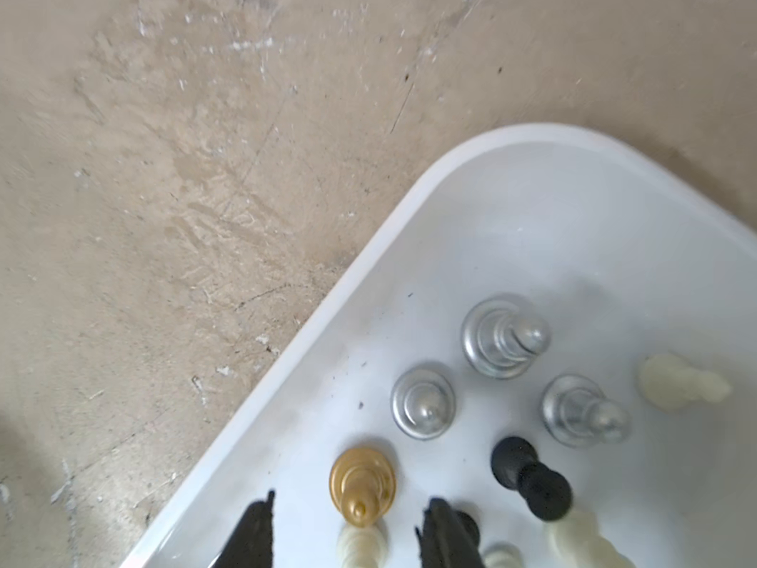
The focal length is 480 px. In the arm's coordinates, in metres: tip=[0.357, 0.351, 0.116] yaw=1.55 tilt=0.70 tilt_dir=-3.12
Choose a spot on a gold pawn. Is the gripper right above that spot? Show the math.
Gold pawn: pixel (363, 479)
Spot straight below the gripper: (355, 458)
Offset right in the picture ~ 0.003 m
Offset up in the picture ~ -0.005 m
Picture right, in the arm's axes = (cos(yaw), sin(yaw)) = (cos(1.55), sin(1.55)) = (0.021, 1.000)
Picture up, in the arm's axes = (-sin(yaw), cos(yaw)) = (-1.000, 0.021)
Move = offset right * picture right + offset up * picture up = 0.003 * (0.021, 1.000) + (-0.005) * (-1.000, 0.021) = (0.005, 0.003) m
New position = tip + move = (0.357, 0.351) + (0.005, 0.003) = (0.362, 0.354) m
Distance to move = sqrt(0.005**2 + 0.003**2) = 0.006 m
Lined up (within 0.02 m)? 0.006 < 0.02, so yes
